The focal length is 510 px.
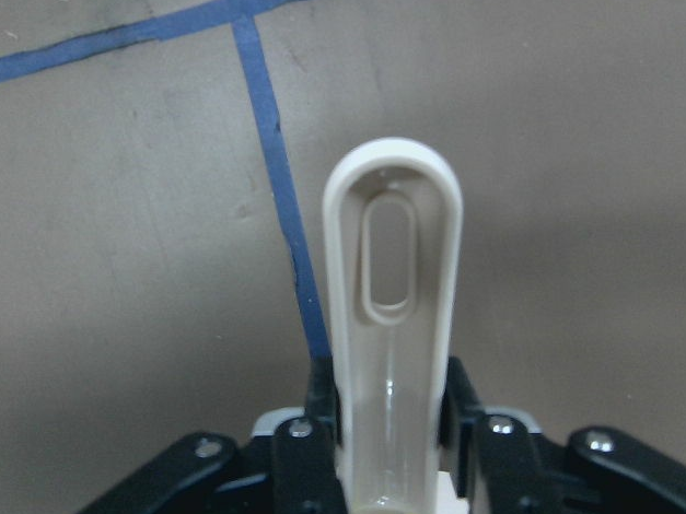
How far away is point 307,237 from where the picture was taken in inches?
8.76

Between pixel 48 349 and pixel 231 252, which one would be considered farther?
pixel 48 349

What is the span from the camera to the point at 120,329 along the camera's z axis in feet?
0.81

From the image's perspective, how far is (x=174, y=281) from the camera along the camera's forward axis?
0.775ft

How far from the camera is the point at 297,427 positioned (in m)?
0.11

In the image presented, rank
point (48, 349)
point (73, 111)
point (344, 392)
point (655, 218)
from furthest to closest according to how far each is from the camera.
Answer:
point (48, 349) > point (73, 111) > point (655, 218) > point (344, 392)

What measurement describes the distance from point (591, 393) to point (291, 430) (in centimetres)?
16.0

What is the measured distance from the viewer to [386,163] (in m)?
0.12

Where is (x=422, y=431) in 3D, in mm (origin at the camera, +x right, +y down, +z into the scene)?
(24, 52, 152)

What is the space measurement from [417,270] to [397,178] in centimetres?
2.9

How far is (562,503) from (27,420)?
274mm

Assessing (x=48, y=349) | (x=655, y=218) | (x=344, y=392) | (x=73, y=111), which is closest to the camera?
(x=344, y=392)

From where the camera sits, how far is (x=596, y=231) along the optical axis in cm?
20.3

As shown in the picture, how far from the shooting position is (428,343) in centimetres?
14.4

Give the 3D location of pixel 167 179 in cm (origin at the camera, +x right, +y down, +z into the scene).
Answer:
(-7.7, -3.4, 22.7)

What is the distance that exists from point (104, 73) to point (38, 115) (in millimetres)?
38

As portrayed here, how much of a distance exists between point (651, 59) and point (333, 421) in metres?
0.18

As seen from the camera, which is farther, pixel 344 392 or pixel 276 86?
pixel 276 86

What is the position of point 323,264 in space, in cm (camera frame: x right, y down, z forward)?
(-0.9, 0.3, 22.4)

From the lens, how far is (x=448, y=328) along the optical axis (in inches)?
5.64

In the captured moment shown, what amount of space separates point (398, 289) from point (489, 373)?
0.05 meters

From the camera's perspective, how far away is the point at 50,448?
265 millimetres

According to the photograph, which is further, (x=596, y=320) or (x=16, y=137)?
(x=16, y=137)
